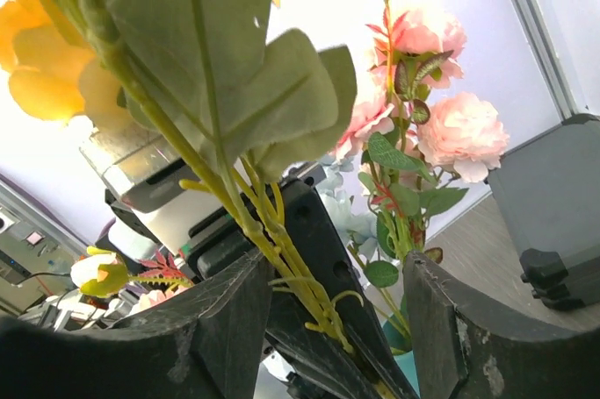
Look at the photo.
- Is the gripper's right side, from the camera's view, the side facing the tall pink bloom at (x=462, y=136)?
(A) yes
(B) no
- A
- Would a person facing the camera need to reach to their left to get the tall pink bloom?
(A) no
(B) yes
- B
